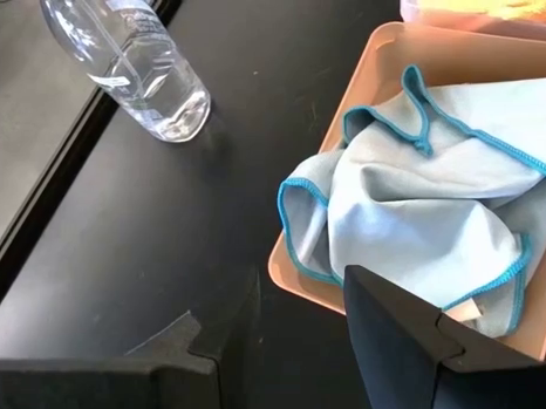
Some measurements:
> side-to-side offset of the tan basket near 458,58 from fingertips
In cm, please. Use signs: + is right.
15.5
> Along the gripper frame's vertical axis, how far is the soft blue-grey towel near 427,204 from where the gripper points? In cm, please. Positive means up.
-2.4
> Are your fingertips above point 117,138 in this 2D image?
no
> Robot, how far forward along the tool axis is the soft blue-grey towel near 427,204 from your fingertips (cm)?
14.3
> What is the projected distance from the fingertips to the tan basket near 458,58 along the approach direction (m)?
0.259
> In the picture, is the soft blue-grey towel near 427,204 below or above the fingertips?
above
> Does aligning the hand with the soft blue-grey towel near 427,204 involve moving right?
yes
